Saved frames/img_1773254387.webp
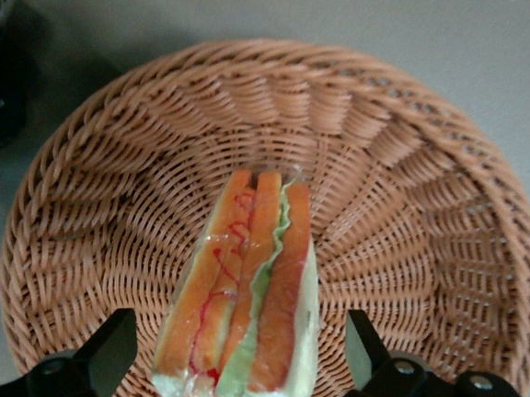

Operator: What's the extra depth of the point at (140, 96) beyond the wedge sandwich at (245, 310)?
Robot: approximately 4.3 cm
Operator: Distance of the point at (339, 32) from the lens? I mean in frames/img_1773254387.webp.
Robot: approximately 20.8 cm
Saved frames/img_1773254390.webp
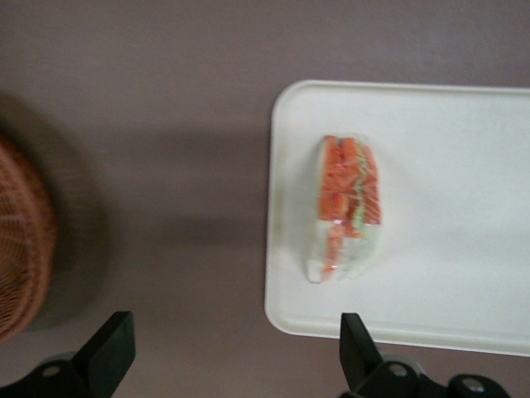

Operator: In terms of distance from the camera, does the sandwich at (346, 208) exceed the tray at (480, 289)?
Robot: nope
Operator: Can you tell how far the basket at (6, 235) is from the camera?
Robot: approximately 38.4 cm
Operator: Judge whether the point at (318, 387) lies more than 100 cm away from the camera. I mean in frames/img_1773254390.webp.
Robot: nope
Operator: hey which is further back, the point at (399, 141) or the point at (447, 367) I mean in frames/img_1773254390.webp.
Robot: the point at (447, 367)
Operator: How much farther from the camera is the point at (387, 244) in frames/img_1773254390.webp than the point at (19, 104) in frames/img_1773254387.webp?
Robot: 14.0 cm
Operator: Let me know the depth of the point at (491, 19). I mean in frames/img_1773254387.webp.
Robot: approximately 20.2 cm
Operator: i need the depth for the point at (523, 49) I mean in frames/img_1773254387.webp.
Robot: approximately 20.4 cm
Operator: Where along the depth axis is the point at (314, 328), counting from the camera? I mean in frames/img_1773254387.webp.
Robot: approximately 14.4 cm
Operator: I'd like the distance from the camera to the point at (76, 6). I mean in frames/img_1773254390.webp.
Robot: approximately 32.3 cm
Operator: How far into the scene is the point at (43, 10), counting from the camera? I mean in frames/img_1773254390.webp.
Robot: approximately 32.8 cm
